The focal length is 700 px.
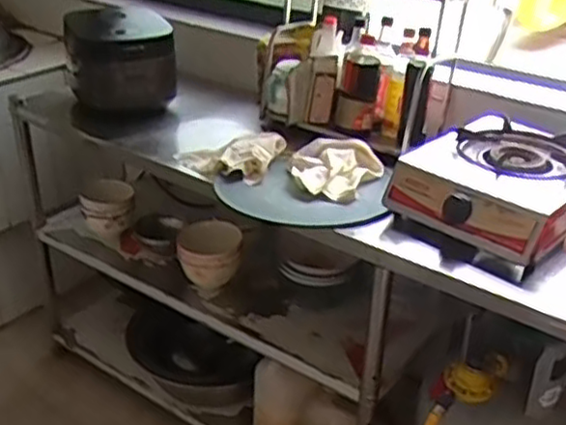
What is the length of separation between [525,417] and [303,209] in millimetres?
527

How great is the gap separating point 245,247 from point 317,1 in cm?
58.9

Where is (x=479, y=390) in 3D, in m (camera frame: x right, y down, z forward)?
(0.317, 0.288, 1.114)

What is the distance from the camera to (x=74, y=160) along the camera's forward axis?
195.8 cm

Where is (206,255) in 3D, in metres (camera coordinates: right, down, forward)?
(-0.171, 0.096, 1.565)

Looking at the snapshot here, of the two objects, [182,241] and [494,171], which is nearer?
[494,171]

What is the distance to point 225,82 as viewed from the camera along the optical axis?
6.220 feet

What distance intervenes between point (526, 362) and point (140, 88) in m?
1.023

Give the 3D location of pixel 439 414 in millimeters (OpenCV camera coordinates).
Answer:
(252, 324, 1109)

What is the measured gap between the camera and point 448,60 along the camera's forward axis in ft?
4.831

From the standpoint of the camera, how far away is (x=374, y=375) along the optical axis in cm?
129.4

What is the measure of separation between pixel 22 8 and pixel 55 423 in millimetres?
1260

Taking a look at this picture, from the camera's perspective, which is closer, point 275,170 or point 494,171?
point 494,171

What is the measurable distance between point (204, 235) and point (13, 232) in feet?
2.713

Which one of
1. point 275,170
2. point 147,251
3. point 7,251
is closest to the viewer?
point 275,170

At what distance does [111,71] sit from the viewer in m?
1.565

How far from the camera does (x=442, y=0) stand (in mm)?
1329

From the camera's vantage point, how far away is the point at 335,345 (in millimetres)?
1441

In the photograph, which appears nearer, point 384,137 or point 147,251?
point 384,137

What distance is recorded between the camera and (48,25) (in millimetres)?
2227

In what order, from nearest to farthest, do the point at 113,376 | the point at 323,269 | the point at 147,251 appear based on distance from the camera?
the point at 323,269, the point at 147,251, the point at 113,376

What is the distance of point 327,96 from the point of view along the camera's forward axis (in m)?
1.529

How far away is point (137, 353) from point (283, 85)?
29.91 inches
